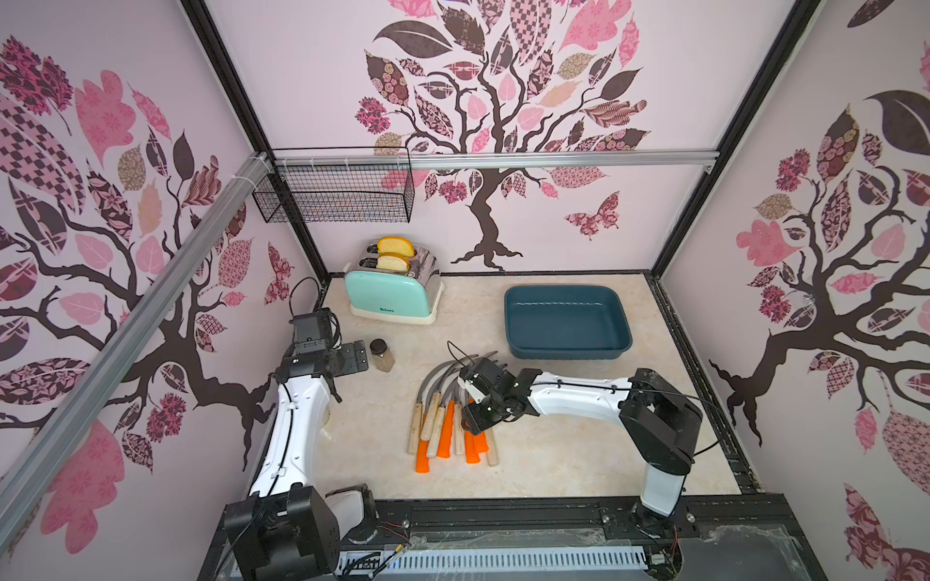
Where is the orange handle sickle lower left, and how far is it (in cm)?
(423, 457), 83.1 cm
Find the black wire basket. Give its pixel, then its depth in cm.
(290, 194), 99.4 cm
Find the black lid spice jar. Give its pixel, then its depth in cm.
(384, 361), 95.7 cm
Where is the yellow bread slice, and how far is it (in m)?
(396, 245), 1.027 m
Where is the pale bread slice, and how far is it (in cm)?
(386, 262), 99.6 cm
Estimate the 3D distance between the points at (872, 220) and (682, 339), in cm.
57.6
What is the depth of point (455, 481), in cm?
81.3
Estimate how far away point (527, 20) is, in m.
0.731
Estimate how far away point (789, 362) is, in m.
0.767
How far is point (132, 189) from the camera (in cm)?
57.8
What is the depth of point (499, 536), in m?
0.740
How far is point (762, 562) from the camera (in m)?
0.720
